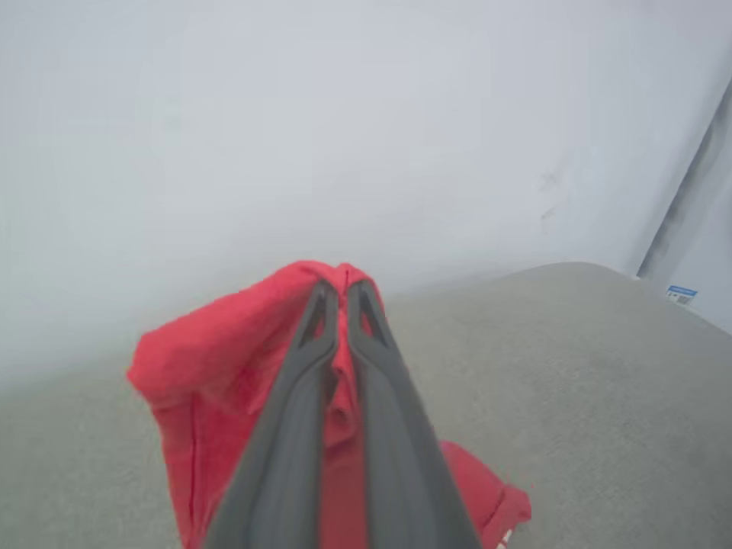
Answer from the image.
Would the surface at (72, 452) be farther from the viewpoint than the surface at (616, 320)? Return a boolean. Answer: False
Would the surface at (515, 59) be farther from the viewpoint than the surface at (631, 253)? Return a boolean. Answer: False
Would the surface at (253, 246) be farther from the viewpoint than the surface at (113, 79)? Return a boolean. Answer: True
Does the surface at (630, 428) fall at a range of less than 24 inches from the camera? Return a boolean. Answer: True
